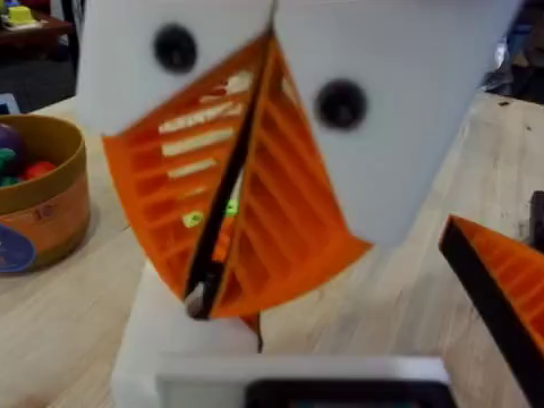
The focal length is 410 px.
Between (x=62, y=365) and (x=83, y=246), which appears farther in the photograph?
(x=83, y=246)

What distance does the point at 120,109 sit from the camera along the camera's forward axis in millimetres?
119

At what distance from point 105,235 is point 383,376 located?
0.38 m

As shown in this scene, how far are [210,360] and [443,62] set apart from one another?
8.7 centimetres

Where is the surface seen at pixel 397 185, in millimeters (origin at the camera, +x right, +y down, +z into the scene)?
(32, -5, 109)

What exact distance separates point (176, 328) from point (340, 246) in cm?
6.3

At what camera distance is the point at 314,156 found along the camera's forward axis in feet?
0.38

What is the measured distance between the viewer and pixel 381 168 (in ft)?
0.35

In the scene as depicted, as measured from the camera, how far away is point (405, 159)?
0.10 meters

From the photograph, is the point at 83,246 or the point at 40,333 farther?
the point at 83,246

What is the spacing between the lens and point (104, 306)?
347mm

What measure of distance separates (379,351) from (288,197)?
257mm

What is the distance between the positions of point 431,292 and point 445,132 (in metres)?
0.33

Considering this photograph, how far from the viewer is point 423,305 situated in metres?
0.38

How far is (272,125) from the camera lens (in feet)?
0.39

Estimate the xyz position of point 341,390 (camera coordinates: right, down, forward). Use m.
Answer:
(0.016, 0.042, 0.093)

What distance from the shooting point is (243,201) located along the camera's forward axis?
0.425 feet

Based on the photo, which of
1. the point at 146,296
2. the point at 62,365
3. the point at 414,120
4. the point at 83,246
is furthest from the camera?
the point at 83,246

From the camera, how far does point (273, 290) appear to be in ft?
0.46

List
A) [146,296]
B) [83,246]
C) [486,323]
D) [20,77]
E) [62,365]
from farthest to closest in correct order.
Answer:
[20,77], [83,246], [62,365], [486,323], [146,296]

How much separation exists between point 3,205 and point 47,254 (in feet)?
0.23

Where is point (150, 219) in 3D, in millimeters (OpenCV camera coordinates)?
(-42, 5, 141)

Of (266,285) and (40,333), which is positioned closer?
(266,285)
